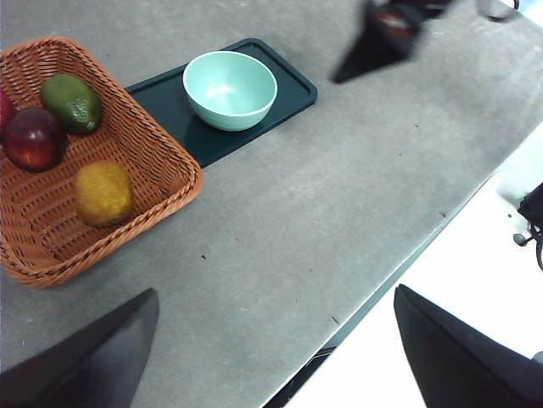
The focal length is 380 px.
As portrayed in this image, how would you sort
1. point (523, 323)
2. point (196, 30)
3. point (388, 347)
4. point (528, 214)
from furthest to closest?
1. point (196, 30)
2. point (528, 214)
3. point (523, 323)
4. point (388, 347)

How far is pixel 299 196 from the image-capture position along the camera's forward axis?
49.1 centimetres

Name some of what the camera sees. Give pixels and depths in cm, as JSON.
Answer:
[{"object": "dark red fruit", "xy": [34, 139], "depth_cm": 39.6}, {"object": "black tray", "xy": [288, 81], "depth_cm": 60.3}, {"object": "desk", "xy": [322, 221], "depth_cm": 47.8}, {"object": "green fruit", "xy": [71, 102], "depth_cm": 43.0}, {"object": "wicker basket", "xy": [160, 161], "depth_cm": 43.3}]

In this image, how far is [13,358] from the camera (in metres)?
0.341

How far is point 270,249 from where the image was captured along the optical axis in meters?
0.445

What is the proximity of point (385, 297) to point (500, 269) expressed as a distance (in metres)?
0.163

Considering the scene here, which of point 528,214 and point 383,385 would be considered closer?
point 383,385

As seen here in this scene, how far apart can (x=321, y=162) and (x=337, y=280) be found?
0.170 metres

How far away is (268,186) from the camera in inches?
19.39

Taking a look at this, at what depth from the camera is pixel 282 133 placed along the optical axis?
0.547m

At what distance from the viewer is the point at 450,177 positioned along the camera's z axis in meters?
0.558

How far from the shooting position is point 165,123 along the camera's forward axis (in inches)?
20.30

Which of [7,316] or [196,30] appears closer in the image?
[7,316]

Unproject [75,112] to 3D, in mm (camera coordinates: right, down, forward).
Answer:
(-226, -102, 431)

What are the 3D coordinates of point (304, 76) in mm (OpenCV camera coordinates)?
(42, -203, 612)

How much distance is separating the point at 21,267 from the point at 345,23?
0.652m

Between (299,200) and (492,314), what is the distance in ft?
0.862

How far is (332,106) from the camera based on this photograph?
0.594 m
